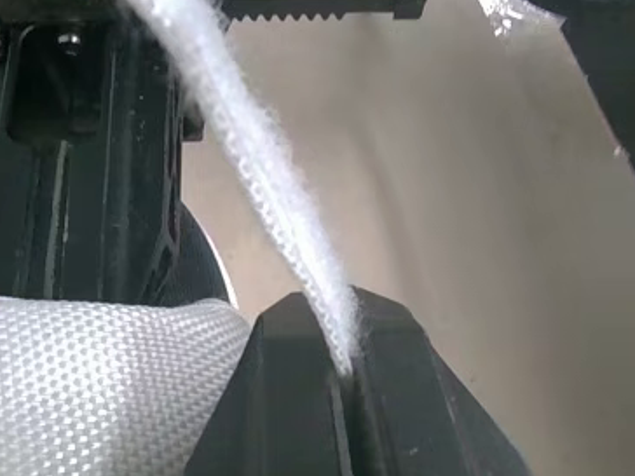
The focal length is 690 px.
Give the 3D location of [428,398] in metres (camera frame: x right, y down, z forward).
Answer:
(0.011, 0.016, 0.067)

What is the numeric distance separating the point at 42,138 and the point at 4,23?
2.2 cm

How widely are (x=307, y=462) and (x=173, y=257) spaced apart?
2.43 inches

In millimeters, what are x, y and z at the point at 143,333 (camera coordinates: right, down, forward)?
(-22, 12, 86)

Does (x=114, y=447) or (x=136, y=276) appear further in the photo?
(x=136, y=276)

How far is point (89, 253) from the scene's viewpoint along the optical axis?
4.05 inches

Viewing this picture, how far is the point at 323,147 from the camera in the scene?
187mm

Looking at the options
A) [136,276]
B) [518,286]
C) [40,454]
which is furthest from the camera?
[518,286]

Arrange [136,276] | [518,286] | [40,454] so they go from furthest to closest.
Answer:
[518,286] > [136,276] > [40,454]

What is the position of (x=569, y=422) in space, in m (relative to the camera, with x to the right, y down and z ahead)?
(0.056, 0.041, 0.155)

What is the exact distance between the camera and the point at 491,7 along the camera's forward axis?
24.9cm

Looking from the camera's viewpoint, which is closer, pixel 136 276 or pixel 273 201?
pixel 273 201

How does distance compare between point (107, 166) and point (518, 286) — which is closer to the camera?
point (107, 166)

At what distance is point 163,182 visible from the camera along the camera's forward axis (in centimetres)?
11.3

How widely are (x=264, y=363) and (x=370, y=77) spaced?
0.503ft

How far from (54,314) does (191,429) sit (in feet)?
0.074

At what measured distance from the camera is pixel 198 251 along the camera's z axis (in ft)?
0.424

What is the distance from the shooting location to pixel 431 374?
0.070m

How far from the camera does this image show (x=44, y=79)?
115 mm

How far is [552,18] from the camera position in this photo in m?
0.256

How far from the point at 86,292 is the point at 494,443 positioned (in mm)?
63

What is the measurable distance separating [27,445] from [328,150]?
0.130 m

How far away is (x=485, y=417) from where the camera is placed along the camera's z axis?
6.9 centimetres
